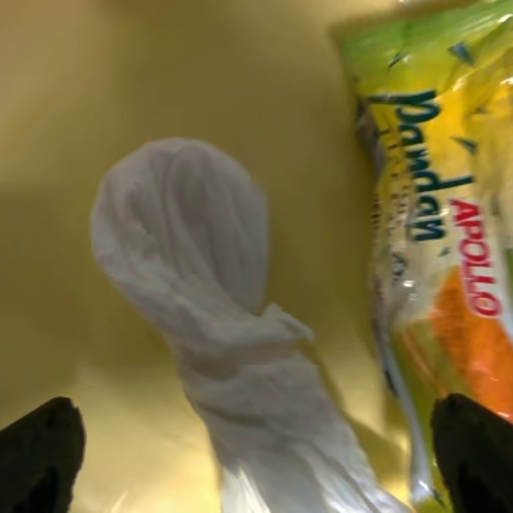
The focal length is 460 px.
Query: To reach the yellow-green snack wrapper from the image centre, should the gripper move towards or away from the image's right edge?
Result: towards
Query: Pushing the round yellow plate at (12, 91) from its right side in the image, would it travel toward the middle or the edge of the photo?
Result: the edge
